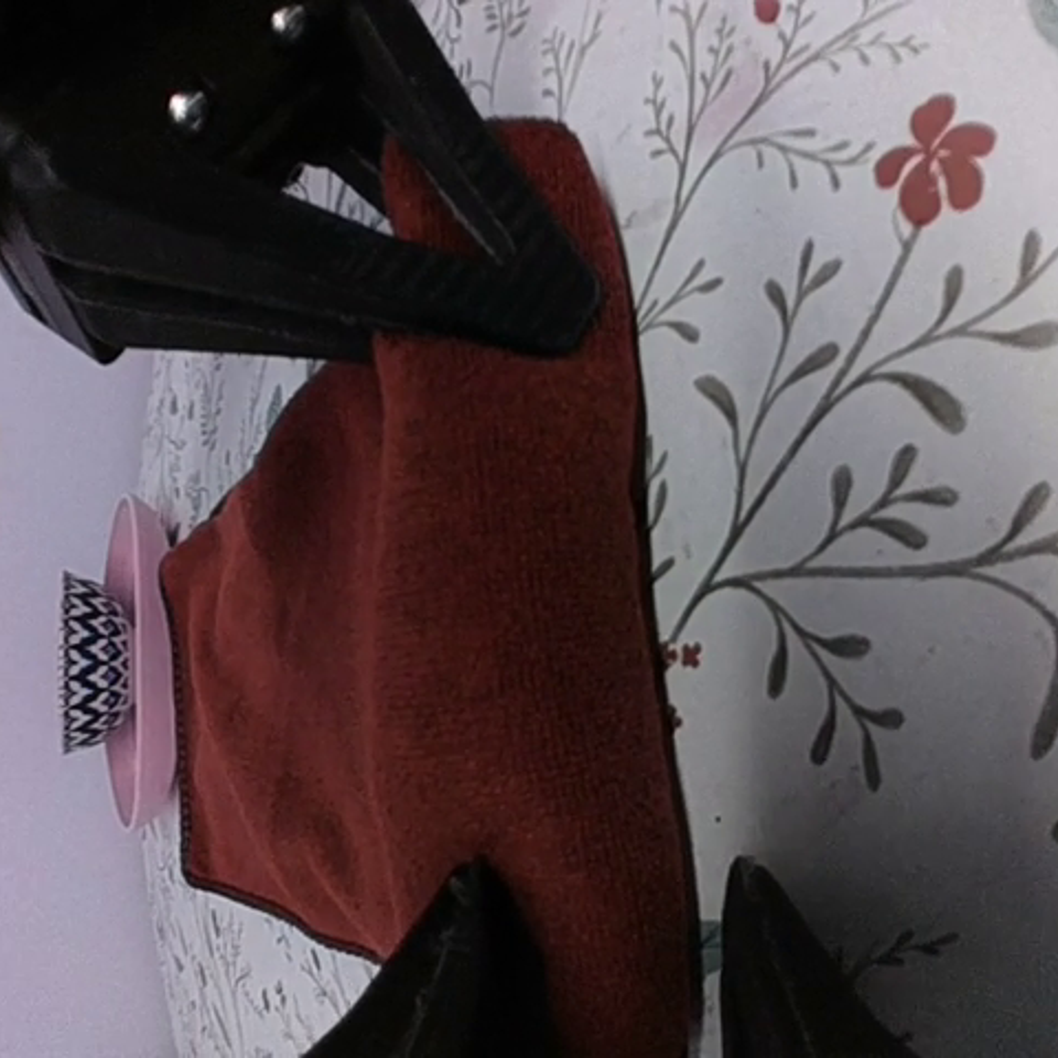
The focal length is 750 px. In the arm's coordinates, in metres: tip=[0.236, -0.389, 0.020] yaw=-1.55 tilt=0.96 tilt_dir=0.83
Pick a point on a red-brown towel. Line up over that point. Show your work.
Red-brown towel: at (411, 605)
Going straight down, the gripper lands at: (610, 898)
Offset right in the image ≈ -0.019 m
Offset up in the image ≈ 0.041 m
Image right, in the arm's axes = (cos(yaw), sin(yaw)) = (cos(-1.55), sin(-1.55)) = (0.021, -1.000)
Image up, in the arm's axes = (-sin(yaw), cos(yaw)) = (1.000, 0.021)
Move = offset right × image right + offset up × image up = -0.019 × (0.021, -1.000) + 0.041 × (1.000, 0.021) = (0.041, 0.020) m
Target = tip + move = (0.236, -0.389) + (0.041, 0.020) = (0.277, -0.369) m
Length of the move = √(0.041² + 0.020²) = 0.046 m
Lined up to begin with (within 0.02 m)? 0.046 ≥ 0.02, so no
